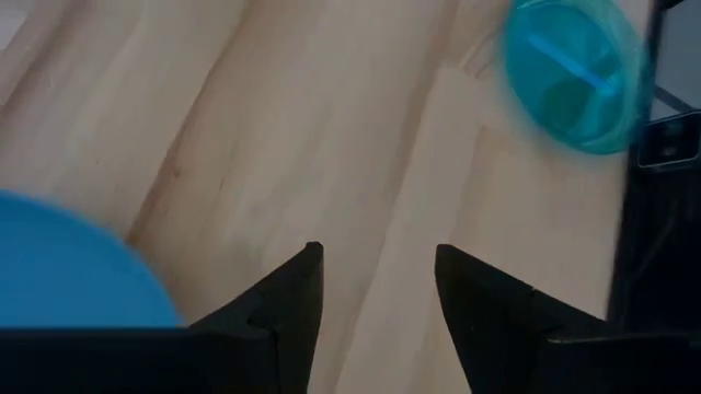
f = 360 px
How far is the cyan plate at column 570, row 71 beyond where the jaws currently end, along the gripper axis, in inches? ~9 in
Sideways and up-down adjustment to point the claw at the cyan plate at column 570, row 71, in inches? right by 7 in, then up by 2 in
